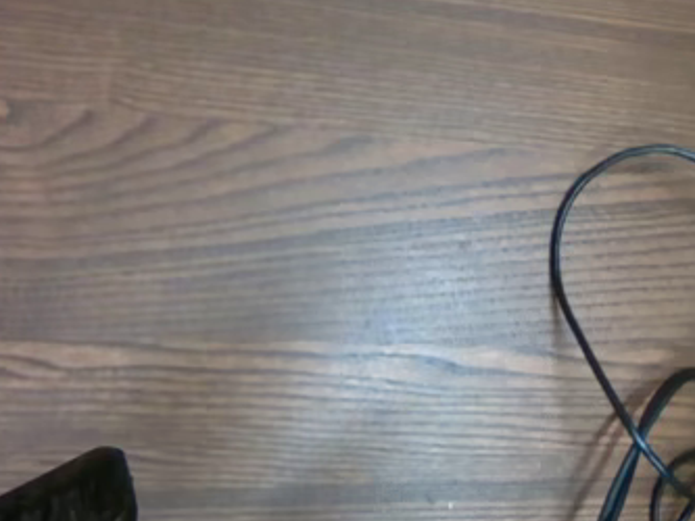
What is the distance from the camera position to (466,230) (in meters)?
0.39

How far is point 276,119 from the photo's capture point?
394 mm

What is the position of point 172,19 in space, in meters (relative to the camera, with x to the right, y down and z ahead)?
(-0.096, -0.135, 0.401)

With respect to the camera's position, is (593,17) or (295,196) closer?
(295,196)

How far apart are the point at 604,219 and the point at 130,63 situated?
0.28m

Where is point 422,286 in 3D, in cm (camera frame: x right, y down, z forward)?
(4.3, 1.5, 38.1)

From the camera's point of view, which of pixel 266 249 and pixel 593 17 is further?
pixel 593 17

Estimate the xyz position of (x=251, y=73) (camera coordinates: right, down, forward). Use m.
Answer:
(-0.052, -0.106, 0.398)

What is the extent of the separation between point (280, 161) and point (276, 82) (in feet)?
0.15

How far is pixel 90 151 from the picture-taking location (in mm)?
384

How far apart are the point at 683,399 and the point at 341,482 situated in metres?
0.21

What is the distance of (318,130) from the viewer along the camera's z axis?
0.40 metres

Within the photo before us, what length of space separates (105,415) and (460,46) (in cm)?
28.3

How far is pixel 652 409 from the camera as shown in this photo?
0.37m

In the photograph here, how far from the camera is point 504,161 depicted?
399mm

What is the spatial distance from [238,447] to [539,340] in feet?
0.56

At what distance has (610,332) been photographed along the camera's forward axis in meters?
0.38

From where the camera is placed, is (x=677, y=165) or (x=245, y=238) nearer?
(x=245, y=238)

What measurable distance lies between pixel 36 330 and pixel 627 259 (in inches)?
12.69

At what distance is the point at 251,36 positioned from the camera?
403mm

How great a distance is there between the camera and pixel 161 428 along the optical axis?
14.15 inches
